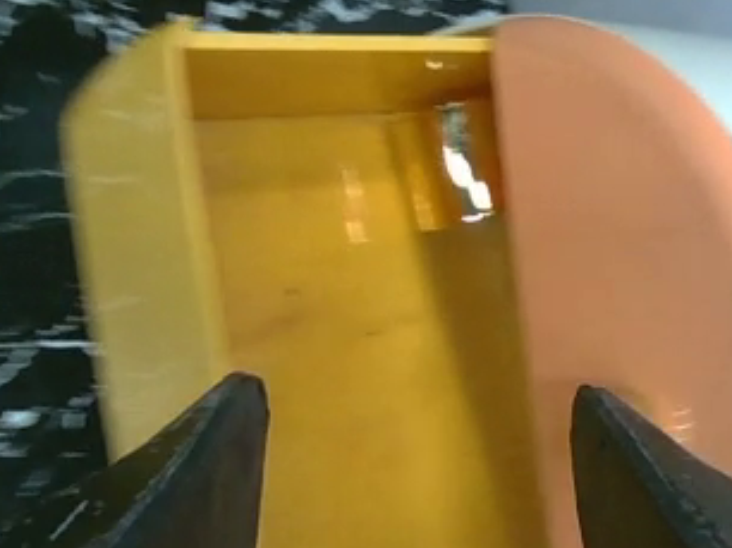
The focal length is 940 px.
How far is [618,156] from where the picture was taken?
22.8cm

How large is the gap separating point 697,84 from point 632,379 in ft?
0.243

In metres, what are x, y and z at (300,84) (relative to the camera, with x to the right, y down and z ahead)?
(-0.017, -0.051, 0.258)

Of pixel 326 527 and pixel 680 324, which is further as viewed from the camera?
pixel 326 527

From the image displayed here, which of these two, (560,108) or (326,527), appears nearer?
(560,108)

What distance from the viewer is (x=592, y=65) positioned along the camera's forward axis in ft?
0.754

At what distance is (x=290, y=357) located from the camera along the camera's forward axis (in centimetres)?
30.2

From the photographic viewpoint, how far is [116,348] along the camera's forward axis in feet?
0.822

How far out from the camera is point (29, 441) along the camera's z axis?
1.148ft

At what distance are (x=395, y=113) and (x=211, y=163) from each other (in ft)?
0.207

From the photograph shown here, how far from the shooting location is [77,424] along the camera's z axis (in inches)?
14.14

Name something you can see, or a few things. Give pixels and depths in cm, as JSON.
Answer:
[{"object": "open yellow box", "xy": [352, 352], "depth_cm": 31.3}]

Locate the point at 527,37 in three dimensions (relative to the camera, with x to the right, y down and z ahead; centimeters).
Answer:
(4.2, -6.2, 24.3)

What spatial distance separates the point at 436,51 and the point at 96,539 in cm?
18.8

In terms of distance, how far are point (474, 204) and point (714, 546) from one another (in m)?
0.226

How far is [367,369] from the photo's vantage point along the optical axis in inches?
12.41

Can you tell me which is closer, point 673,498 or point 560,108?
point 673,498

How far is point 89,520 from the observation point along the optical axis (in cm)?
9.3
